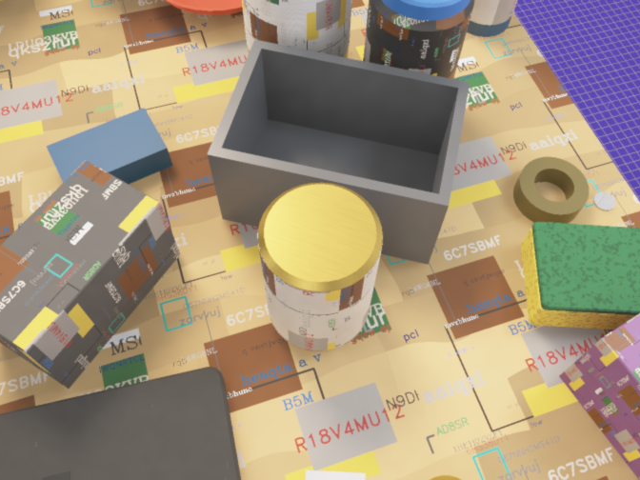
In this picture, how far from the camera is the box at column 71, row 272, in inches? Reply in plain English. The camera sees the box at column 71, row 272 at a depth of 15.7 inches.
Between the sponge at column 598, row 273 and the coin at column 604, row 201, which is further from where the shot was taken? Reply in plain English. Depth comparison of the coin at column 604, row 201 and the sponge at column 598, row 273: the farther is the coin.
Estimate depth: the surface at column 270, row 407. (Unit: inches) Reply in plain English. The distance between the camera and the surface at column 270, row 407 comes out to 17.1 inches.
